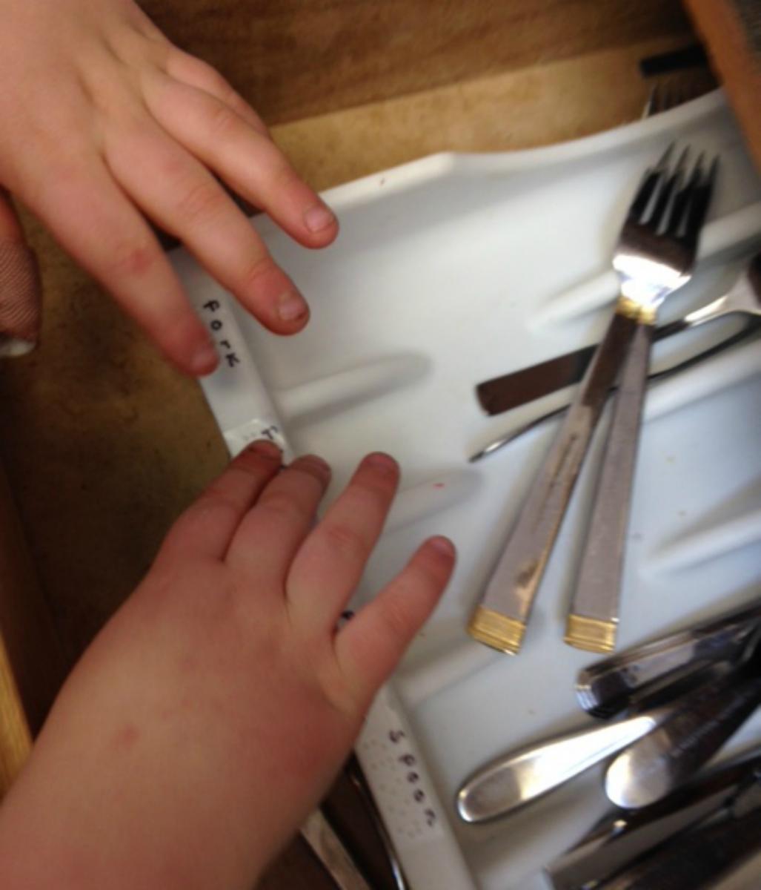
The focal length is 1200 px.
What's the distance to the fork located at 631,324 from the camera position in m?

The camera depth at the fork located at 631,324 is 0.438 meters.

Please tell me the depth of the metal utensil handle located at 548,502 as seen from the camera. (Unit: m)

The metal utensil handle located at 548,502 appears at a camera distance of 0.421 meters.

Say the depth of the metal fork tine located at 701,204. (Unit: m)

In camera coordinates, the metal fork tine located at 701,204 has a depth of 0.446 meters.

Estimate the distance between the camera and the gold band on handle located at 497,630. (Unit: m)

Measured from the camera, the gold band on handle located at 497,630 is 0.411 meters away.

